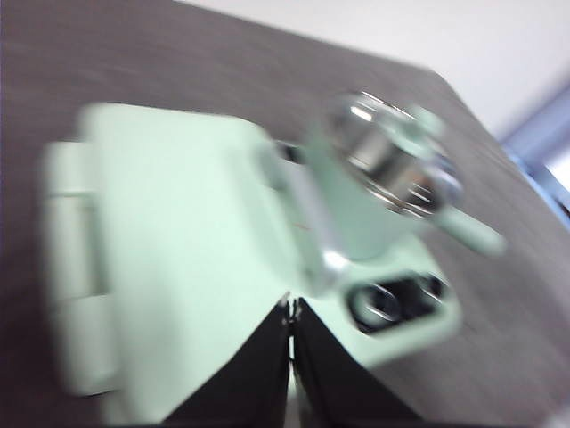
(1) To grab the steamer at x=308, y=207, do I steer left or right?
A. right
B. left
Solution: A.
(2) Along the tool's pointing axis, how far past the tip is the steamer at x=308, y=207?
A. 47.2 cm
B. 18.4 cm
C. 75.6 cm
D. 29.5 cm
Solution: B.
